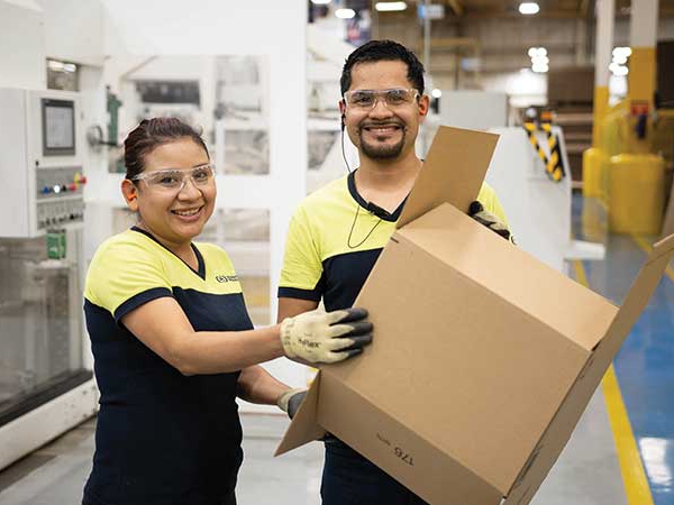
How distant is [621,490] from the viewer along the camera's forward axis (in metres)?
3.63

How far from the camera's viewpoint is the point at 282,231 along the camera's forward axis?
4208mm

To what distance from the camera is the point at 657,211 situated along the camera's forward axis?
1205 cm

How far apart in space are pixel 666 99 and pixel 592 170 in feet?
20.3

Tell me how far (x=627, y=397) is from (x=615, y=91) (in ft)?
71.4

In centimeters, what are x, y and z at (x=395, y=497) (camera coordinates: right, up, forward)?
(13, -55, 183)

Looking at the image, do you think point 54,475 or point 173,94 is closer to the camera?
point 54,475

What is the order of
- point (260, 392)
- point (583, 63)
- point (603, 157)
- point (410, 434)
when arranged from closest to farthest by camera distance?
1. point (410, 434)
2. point (260, 392)
3. point (603, 157)
4. point (583, 63)

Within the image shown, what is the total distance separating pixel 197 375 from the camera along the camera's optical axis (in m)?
1.66

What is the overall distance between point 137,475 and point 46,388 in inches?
109

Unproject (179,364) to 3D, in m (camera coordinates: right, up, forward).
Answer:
(-0.30, -0.21, 1.52)

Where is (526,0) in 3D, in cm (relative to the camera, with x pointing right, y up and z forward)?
(475, 633, 2047)

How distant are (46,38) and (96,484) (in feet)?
9.11

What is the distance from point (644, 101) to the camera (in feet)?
40.9

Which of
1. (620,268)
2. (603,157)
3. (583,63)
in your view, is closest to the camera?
(620,268)

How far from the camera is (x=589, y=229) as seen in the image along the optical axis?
12.6m

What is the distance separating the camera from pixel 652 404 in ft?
15.8

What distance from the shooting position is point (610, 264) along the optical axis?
935 centimetres

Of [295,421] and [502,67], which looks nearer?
[295,421]

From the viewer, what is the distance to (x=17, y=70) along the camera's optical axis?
141 inches

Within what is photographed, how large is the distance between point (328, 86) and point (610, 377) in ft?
9.09

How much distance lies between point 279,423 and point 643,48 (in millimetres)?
10576

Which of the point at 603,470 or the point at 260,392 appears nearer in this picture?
the point at 260,392
